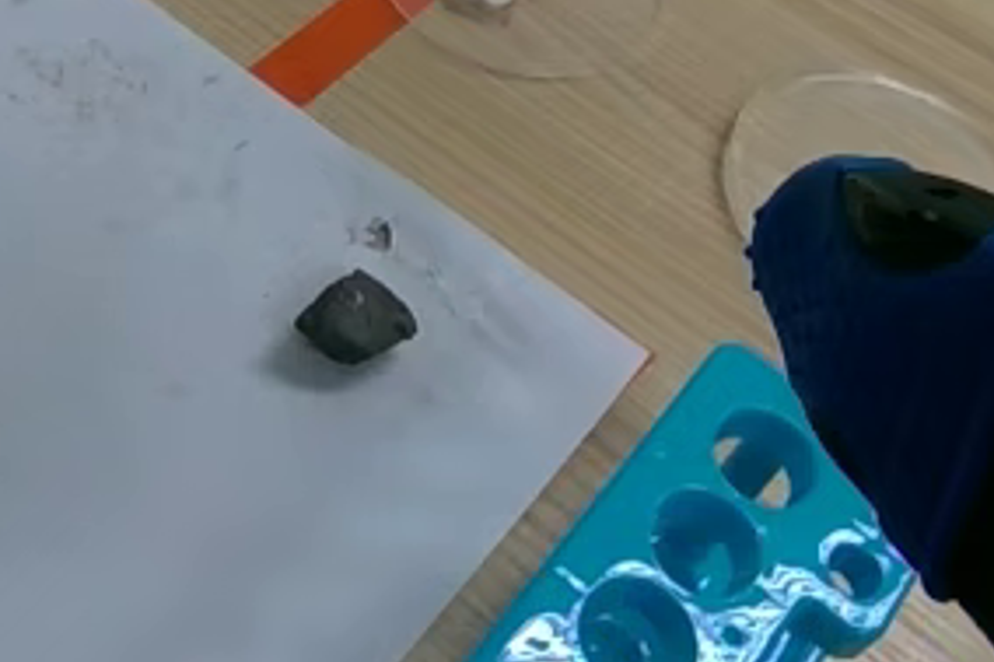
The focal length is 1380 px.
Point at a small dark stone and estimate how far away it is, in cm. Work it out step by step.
Position in the image: (358, 320)
Edge pixels: (325, 290), (387, 352)
Size in pixels = √((387 − 325)² + (352 − 290)²) = 88 px
Actual size ≈ 2.0 cm
Depth = focal length × actual size / size in pixels = 1380 × 2.0 / 88 = 31.4 cm
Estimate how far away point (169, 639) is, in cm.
28.4
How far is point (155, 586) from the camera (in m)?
0.291
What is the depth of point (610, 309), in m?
0.351
